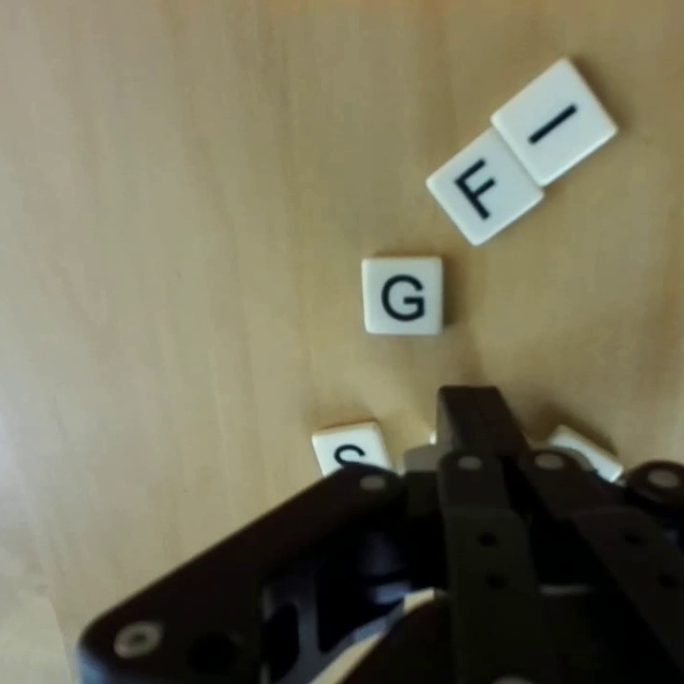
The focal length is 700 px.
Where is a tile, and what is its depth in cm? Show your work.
Pixel: (553, 122)
Edge pixels: (526, 86), (581, 159)
Span in the image = sqrt((581 - 526)**2 + (159 - 86)**2) = 91 px
Actual span ~ 1.8 cm
Depth = focal length * actual span / span in the image = 700 * 1.8 / 91 = 13.8 cm
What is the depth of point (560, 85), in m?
0.138
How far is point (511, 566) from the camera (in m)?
0.092
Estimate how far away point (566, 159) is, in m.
0.143
